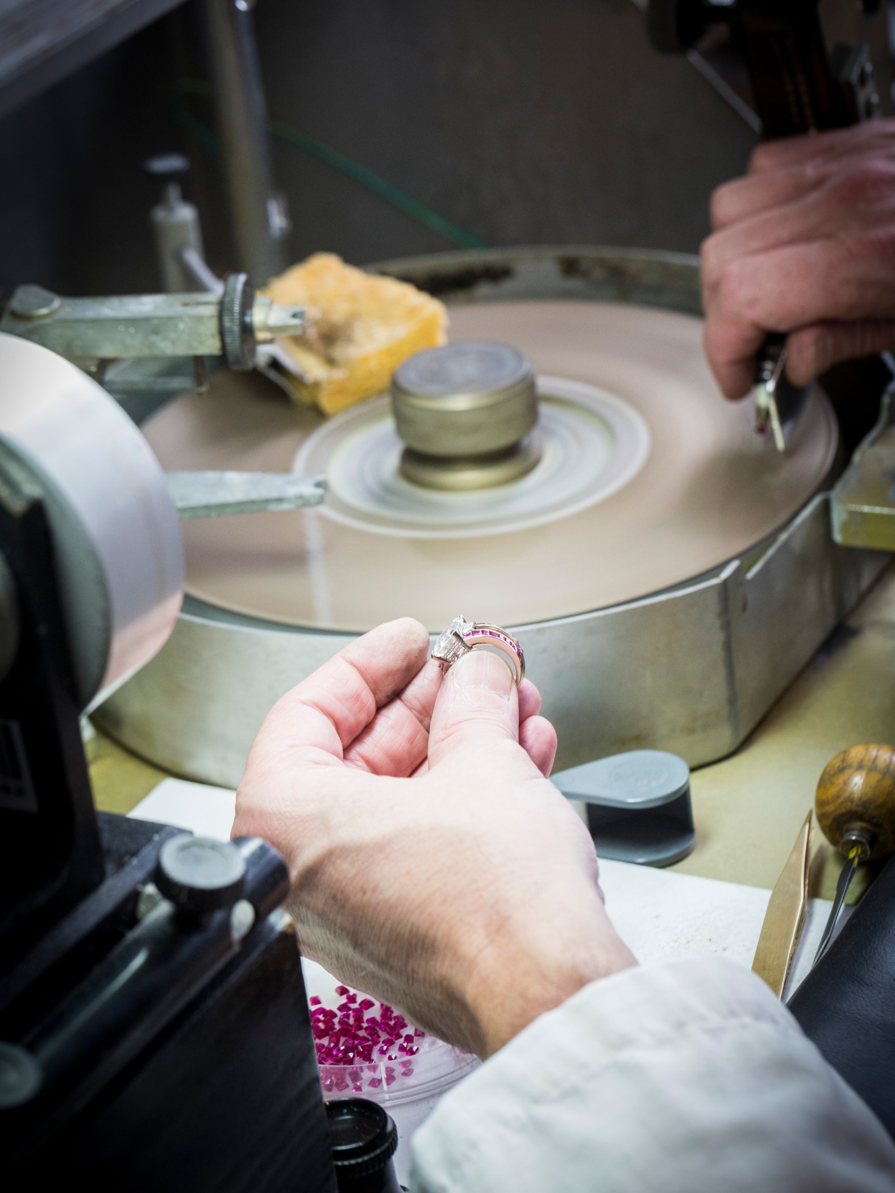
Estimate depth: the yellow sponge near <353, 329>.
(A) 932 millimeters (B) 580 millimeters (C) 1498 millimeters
(A)
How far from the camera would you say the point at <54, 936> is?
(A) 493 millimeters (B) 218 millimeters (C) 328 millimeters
(A)
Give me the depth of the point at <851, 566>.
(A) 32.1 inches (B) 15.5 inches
(A)
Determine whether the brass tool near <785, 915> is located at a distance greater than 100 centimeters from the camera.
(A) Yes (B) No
(B)
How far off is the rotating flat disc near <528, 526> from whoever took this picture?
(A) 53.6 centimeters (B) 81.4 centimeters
(B)
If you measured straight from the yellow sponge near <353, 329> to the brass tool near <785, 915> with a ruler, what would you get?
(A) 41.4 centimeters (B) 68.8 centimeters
(A)
